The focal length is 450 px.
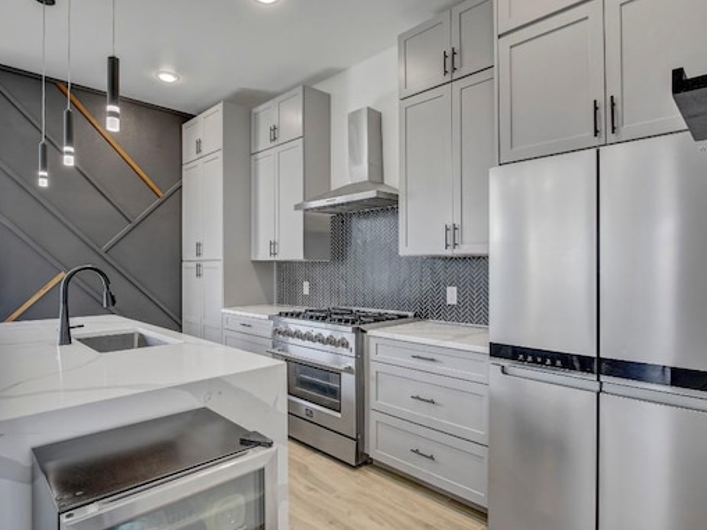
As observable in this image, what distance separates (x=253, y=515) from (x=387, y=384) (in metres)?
1.55

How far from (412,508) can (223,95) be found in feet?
12.5

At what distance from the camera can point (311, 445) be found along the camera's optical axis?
3279 millimetres

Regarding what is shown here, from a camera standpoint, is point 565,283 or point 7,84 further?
point 7,84

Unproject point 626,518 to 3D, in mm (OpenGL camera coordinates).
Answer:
(1013, -939, -1689)

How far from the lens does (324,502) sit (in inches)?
99.2

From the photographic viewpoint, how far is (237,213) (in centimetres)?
424

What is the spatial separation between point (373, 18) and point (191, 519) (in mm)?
2984

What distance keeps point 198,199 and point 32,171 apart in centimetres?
136

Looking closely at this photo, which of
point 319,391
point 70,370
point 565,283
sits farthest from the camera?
point 319,391

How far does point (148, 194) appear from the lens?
4507 mm

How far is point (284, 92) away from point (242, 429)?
3.50m

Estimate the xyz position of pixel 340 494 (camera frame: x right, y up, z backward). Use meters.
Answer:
(-0.08, -1.32, -2.61)

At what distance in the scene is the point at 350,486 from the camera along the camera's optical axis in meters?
2.71

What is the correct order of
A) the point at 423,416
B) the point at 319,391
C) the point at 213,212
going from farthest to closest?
the point at 213,212 > the point at 319,391 > the point at 423,416

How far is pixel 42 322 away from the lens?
9.42ft

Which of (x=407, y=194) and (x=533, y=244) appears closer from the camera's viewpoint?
(x=533, y=244)

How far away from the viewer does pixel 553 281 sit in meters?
1.89

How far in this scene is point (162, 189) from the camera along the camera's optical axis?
4.61 m

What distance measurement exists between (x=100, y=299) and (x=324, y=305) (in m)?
2.09

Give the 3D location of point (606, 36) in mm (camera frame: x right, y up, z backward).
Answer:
(1011, 914, -1811)

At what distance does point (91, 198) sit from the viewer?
4.13 meters
